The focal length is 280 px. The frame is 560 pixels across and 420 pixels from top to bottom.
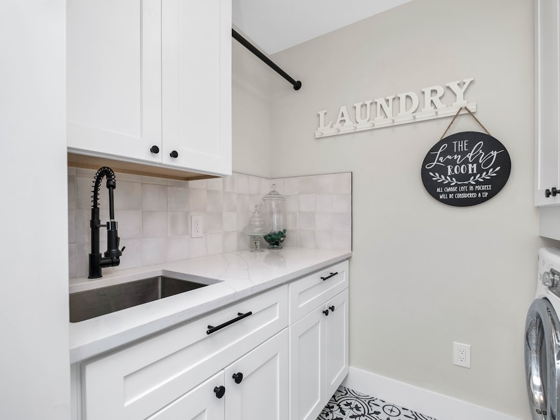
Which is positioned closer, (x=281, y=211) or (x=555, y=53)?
(x=555, y=53)

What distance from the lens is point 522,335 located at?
1.44 m

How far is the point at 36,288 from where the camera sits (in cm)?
46

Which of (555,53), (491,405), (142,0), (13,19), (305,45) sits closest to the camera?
(13,19)

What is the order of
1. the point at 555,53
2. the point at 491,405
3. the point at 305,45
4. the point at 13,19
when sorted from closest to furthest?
1. the point at 13,19
2. the point at 555,53
3. the point at 491,405
4. the point at 305,45

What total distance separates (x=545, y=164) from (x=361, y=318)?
4.24 ft

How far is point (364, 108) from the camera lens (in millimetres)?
1881

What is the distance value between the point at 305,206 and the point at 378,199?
532 millimetres

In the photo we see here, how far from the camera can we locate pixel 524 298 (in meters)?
1.44

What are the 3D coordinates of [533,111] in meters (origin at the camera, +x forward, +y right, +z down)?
(1.41, 1.27, -0.49)

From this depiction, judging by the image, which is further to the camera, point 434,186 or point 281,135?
point 281,135

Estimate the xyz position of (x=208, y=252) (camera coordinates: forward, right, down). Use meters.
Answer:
(1.72, -0.44, 0.26)

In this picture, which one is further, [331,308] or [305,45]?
[305,45]

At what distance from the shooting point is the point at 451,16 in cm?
162

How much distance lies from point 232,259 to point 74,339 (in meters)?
1.00

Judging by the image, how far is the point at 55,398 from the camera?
480 mm

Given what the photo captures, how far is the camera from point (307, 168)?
2.11 metres

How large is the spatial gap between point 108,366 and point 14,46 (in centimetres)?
64

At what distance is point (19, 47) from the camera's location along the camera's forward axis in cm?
44

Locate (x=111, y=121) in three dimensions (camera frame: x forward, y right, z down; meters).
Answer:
(0.89, -0.54, -0.28)

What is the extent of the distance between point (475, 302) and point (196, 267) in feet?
4.95

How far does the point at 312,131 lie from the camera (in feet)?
6.86

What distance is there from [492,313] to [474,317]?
0.09m
